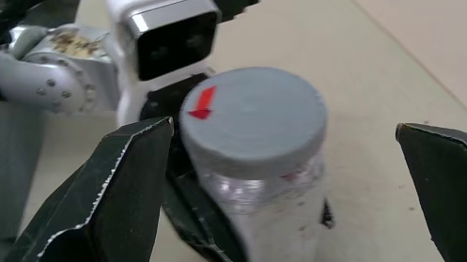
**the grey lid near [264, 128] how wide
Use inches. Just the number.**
1.9

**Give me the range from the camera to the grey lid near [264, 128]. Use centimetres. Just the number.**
11.5

